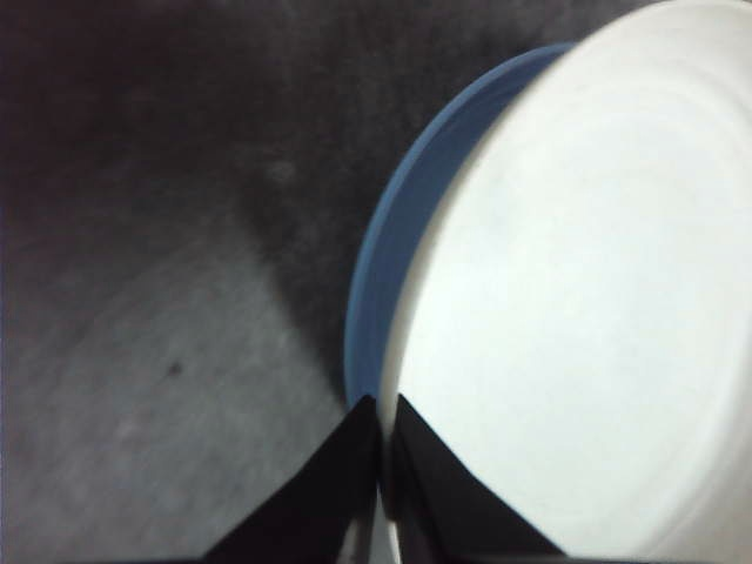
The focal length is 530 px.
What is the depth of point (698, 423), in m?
0.212
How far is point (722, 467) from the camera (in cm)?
21.4
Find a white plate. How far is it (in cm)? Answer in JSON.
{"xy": [570, 341], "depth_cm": 16.2}
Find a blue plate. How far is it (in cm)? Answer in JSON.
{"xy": [418, 182], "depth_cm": 17.6}
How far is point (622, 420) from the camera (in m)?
0.183
